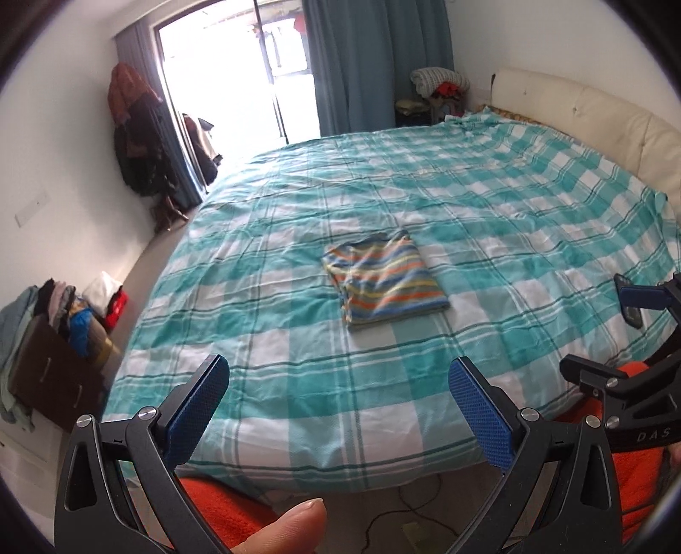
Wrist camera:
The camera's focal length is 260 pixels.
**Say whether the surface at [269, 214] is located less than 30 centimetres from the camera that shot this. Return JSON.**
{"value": false}

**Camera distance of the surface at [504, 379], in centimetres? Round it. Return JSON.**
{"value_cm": 31}

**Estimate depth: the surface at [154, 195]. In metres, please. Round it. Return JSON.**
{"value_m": 2.12}

